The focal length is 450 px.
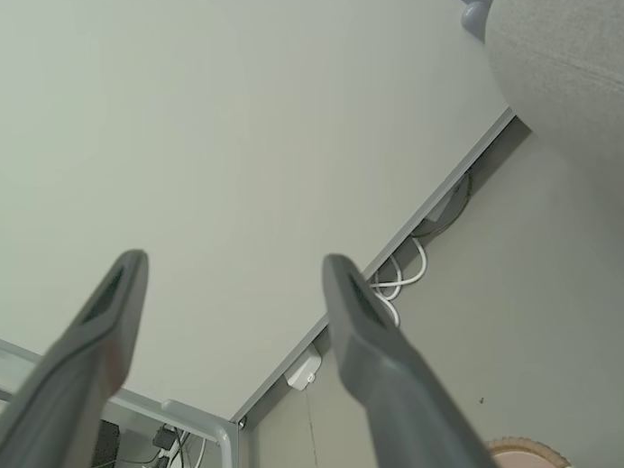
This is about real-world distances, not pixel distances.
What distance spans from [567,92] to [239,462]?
947 mm

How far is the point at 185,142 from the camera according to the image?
2.275 ft

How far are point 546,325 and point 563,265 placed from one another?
0.287 ft

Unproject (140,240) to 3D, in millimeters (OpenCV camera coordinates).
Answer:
(-310, 11, 760)

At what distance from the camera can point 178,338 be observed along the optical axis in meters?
0.89

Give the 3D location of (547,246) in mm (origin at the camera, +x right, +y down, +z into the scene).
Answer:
(331, 18, 681)

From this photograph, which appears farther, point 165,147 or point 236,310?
point 236,310

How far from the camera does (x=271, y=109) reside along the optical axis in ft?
2.27

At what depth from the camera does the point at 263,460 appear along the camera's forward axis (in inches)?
39.13

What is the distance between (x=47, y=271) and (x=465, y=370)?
73.7 cm

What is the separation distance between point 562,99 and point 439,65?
40.7 centimetres

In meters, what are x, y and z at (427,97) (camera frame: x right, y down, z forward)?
(0.178, -0.214, 0.730)

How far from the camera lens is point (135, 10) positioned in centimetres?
58.9

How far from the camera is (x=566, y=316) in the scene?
60.8cm

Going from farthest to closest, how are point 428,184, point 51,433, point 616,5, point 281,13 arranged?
point 428,184 > point 281,13 > point 616,5 > point 51,433

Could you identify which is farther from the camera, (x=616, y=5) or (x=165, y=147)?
(x=165, y=147)

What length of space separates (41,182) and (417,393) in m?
0.78

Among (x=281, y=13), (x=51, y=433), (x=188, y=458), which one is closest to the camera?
(x=51, y=433)

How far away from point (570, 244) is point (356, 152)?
1.082 feet

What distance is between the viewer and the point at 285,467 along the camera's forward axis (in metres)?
0.92

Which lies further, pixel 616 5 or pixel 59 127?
pixel 59 127

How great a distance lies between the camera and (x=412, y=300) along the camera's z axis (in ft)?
2.79

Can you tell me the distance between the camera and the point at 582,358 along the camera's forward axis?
0.57m
